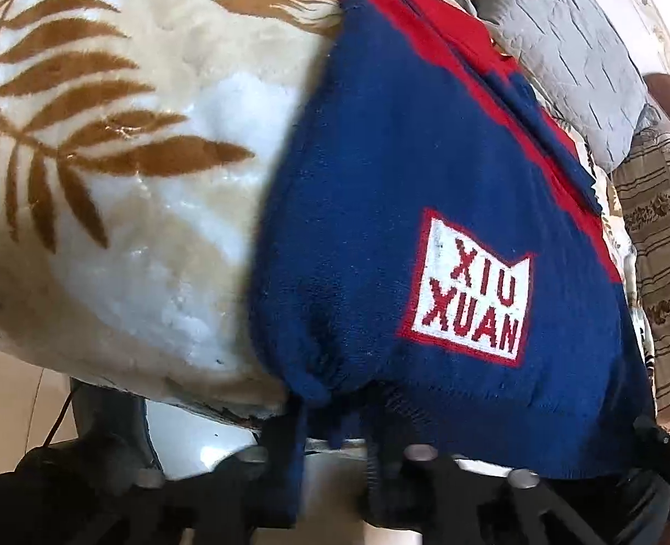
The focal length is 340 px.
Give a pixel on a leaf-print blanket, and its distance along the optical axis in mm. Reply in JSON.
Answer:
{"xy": [85, 143], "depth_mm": 67}

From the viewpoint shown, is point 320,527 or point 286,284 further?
point 320,527

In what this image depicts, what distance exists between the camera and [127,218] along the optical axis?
0.256 feet

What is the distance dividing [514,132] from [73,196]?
0.276m

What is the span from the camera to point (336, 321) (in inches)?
3.66

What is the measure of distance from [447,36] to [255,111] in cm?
21.3

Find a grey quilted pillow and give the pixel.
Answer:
(562, 34)

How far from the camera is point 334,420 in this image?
0.110 m

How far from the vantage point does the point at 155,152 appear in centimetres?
7.7

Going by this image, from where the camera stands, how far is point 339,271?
0.094 metres

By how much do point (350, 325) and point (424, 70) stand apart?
0.143 m

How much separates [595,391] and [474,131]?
21.2cm

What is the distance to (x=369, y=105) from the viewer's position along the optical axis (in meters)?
0.105

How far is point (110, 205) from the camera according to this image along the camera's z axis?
7.5cm

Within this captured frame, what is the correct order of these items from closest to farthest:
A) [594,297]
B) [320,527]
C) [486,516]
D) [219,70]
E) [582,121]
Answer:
[486,516] → [219,70] → [594,297] → [320,527] → [582,121]

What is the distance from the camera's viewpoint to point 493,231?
13.5 centimetres

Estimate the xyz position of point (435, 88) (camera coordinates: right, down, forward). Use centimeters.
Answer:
(5.0, -9.4, 14.8)

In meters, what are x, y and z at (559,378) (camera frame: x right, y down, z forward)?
(0.134, 0.059, 0.160)

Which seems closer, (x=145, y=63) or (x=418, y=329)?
(x=145, y=63)
